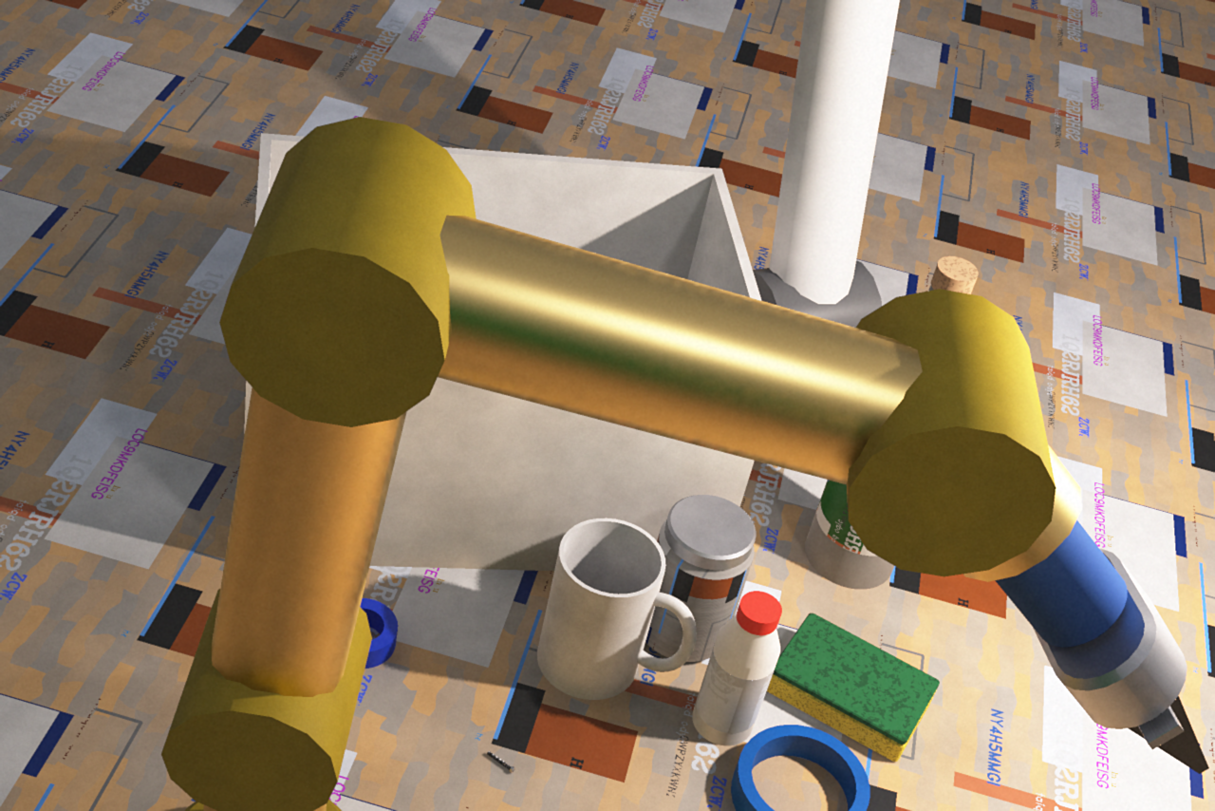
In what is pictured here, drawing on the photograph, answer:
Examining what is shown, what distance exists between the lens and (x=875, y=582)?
1.36 meters

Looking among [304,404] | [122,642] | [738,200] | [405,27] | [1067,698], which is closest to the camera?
[304,404]

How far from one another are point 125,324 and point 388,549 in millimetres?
358

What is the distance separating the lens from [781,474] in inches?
57.27

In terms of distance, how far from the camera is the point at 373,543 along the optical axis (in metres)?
0.85

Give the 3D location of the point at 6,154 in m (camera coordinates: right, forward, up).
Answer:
(-0.584, 1.615, 0.244)

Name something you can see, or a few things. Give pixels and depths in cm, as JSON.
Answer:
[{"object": "mug", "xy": [606, 625], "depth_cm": 117.6}, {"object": "bottle", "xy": [738, 670], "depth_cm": 116.6}]

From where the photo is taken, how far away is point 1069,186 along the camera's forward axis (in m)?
1.91

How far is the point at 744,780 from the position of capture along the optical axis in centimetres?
116.9

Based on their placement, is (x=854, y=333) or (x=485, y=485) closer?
(x=854, y=333)

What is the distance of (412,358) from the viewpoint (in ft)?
2.32

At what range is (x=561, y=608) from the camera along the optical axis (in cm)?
118.8

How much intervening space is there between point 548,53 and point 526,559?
0.82 m

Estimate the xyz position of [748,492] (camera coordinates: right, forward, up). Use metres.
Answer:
(0.121, 1.430, -0.075)

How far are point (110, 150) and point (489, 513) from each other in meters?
0.65

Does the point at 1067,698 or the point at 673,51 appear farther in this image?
the point at 673,51

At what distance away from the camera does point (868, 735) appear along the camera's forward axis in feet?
4.04

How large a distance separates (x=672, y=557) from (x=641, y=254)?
1.085 feet
